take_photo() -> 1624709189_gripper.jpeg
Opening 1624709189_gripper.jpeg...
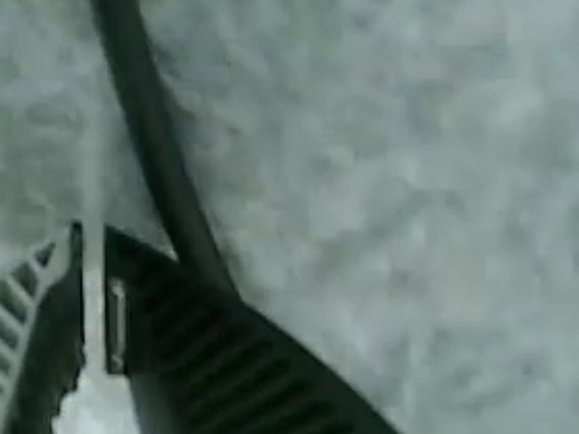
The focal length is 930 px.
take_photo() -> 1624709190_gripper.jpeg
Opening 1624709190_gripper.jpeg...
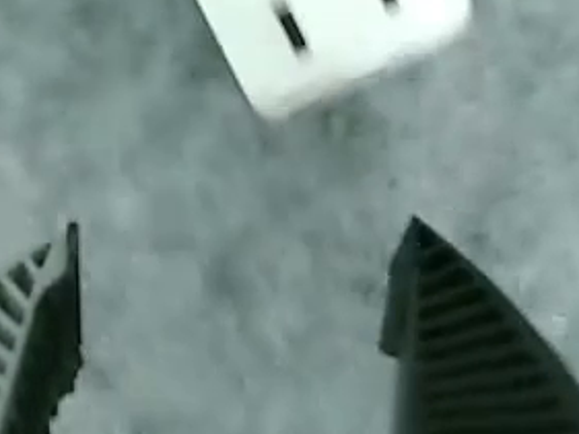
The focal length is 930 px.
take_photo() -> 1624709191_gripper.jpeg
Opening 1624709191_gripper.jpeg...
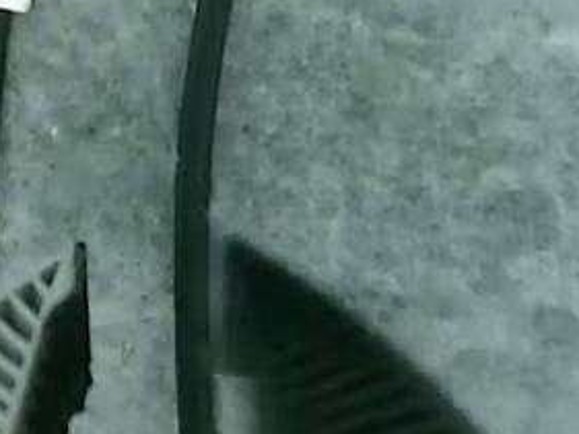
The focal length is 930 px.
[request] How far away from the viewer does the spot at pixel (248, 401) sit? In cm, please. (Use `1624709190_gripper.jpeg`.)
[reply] approximately 13.6 centimetres
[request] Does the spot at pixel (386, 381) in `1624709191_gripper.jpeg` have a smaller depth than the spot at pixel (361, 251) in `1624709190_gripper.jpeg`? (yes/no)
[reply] yes
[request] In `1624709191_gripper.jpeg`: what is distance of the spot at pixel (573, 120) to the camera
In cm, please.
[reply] approximately 12.9 centimetres
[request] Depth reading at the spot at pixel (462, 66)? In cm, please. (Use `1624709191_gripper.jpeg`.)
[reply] approximately 12.5 centimetres
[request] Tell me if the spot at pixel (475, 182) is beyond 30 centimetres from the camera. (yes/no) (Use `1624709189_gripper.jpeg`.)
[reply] no
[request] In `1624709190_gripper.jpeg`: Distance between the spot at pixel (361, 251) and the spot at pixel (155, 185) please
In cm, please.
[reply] approximately 2.9 centimetres
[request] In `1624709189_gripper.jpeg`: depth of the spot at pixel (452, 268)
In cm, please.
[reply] approximately 12.3 centimetres
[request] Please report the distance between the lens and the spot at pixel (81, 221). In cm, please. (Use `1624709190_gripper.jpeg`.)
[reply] approximately 12.7 centimetres
